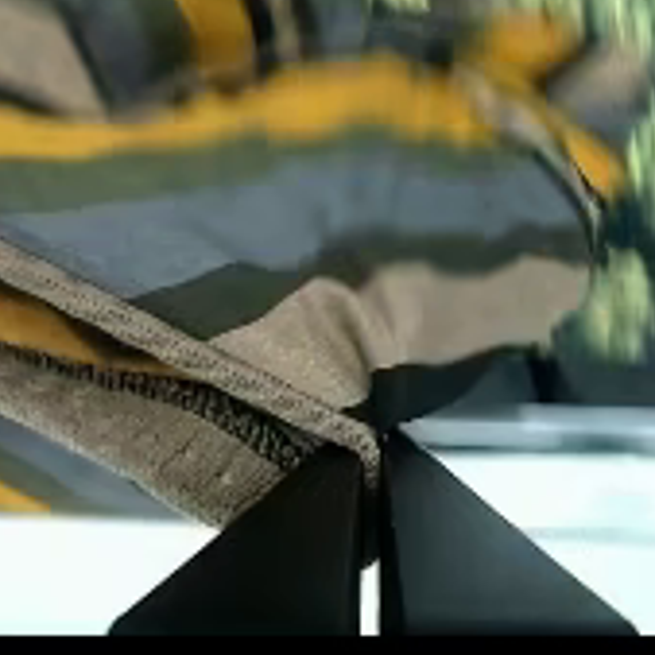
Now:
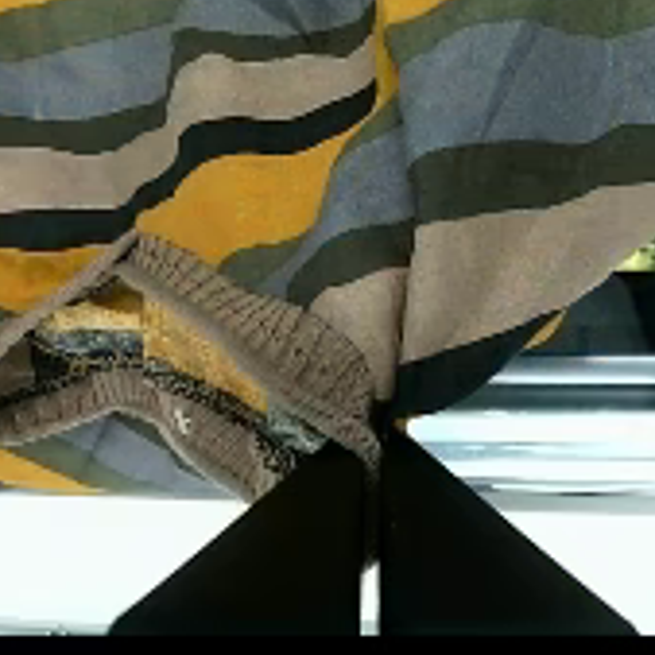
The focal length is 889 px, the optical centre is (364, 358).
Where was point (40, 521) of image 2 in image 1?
[10, 546]
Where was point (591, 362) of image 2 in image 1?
[488, 420]
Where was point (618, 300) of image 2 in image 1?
[510, 371]
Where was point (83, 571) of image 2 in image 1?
[44, 594]
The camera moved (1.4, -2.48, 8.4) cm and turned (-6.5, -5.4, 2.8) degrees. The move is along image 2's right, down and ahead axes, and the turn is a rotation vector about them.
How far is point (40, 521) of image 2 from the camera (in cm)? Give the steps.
Match in image 1: (10, 546)
Lens distortion: small
Corrected for the turn = (10, 546) rotated by (6.5, 5.4, -2.8) degrees = (116, 453)
Disparity in x = 116 - 40 = 76 px
Pixels from centre = 116 - 364 = -248 px
Depth = (focal length × move right - pixels from centre × move ahead) / disparity = (889 × 1.4 - (-248) × 8.4) / 76 = (1244.6 - (-2083.2)) / 76 = 3327.8 / 76 = 43.8 cm
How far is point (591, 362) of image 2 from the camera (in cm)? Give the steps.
Match in image 1: (488, 420)
Lens distortion: small
Corrected for the turn = (488, 420) rotated by (6.5, 5.4, -2.8) degrees = (575, 311)
Disparity in y = 311 - 362 = -51 px
Pixels from centre = 311 - 358 = -47 px
Depth = (focal length × move down - pixels from centre × move ahead) / disparity = (889 × (-2.48) - (-47) × 8.4) / (-51) = (-2204.72 - (-394.8)) / (-51) = -1809.92 / (-51) = 35.5 cm
